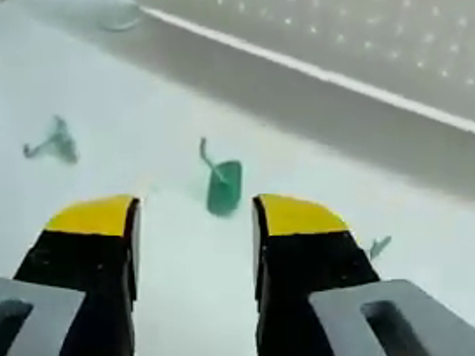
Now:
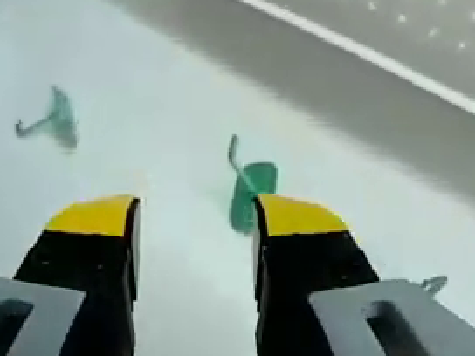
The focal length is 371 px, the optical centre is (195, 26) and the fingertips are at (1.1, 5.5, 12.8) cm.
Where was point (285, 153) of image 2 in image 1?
[252, 156]
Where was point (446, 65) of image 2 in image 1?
[383, 73]
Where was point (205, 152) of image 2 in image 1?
[187, 162]
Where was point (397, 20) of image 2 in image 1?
[336, 39]
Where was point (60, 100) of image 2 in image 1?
[60, 125]
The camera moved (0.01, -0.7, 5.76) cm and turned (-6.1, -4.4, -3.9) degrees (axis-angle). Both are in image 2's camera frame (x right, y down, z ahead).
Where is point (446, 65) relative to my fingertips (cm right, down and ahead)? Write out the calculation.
Same point in image 1: (383, 73)
Lens distortion: too large to triangulate
Estimated depth ≈ 23.2 cm
Right of the camera ≈ 18.9 cm
Down from the camera ≈ 3.0 cm
From the fingertips = (right, down, depth) - fingertips = (18.9, 3.0, 23.2) - (1.1, 5.5, 12.8) = (17.8, -2.5, 10.4) cm
If I closed now, would that point be between the fingertips? no
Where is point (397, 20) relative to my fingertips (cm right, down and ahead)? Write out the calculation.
Same point in image 1: (336, 39)
Lens distortion: too large to triangulate
Estimated depth ≈ 24.8 cm
Right of the camera ≈ 15.1 cm
Down from the camera ≈ -0.4 cm
From the fingertips = (right, down, depth) - fingertips = (15.1, -0.4, 24.8) - (1.1, 5.5, 12.8) = (14.0, -5.9, 12.0) cm
If I closed now, would that point be between the fingertips? no
